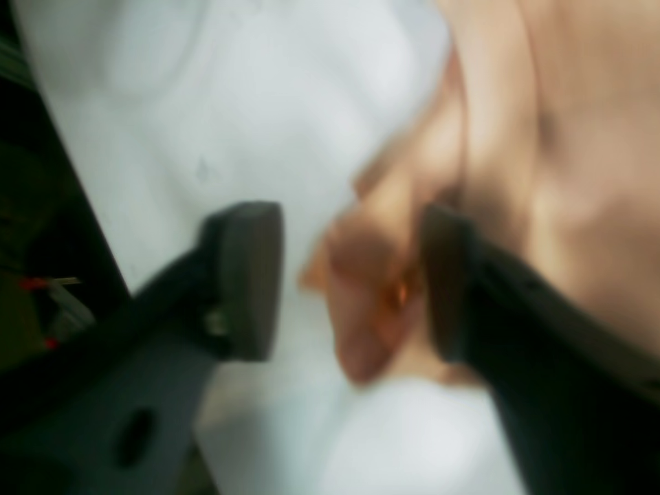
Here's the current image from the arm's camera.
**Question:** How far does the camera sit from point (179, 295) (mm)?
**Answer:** 78

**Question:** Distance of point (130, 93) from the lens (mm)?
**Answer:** 290

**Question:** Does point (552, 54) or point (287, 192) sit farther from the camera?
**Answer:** point (287, 192)

